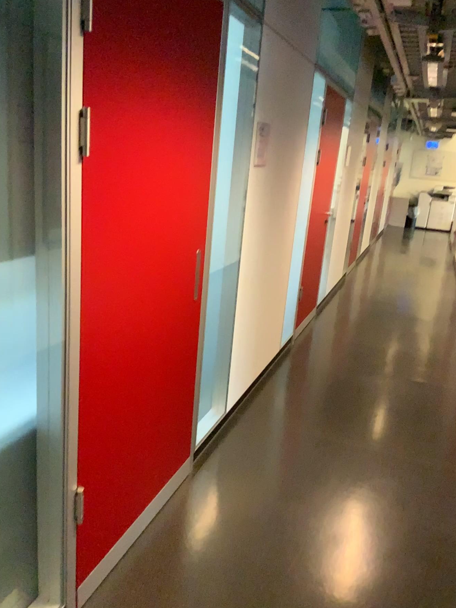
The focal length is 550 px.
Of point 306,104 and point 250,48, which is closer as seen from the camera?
point 250,48

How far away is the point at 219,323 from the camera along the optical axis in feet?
9.57

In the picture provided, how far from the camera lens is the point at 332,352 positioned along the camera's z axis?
465 centimetres

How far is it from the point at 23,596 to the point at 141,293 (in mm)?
1072

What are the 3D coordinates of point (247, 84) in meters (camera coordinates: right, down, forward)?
(0.10, -1.11, 2.76)

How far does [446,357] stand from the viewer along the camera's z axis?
187 inches

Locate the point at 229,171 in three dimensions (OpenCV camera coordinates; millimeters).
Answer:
(9, -682, 2824)

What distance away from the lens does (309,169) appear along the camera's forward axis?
13.9ft

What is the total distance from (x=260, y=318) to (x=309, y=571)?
170cm

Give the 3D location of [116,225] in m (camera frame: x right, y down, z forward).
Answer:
(-0.35, -0.24, 1.70)

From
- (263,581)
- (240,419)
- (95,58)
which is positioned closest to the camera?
(95,58)

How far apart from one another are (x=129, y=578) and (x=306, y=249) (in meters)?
3.22

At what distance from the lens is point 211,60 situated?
2.18 metres

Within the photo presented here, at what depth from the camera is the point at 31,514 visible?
1.70m

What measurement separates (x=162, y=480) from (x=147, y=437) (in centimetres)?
35

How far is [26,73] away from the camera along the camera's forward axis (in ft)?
4.41

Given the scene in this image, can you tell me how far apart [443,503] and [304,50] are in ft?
9.29

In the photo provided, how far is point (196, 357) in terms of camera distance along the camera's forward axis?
2604 mm

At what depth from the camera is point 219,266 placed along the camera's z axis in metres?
2.86

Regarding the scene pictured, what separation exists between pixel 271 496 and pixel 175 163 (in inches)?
62.6

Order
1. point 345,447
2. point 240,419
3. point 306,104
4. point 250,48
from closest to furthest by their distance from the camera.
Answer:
point 250,48 < point 345,447 < point 240,419 < point 306,104

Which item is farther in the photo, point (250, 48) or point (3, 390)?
point (250, 48)
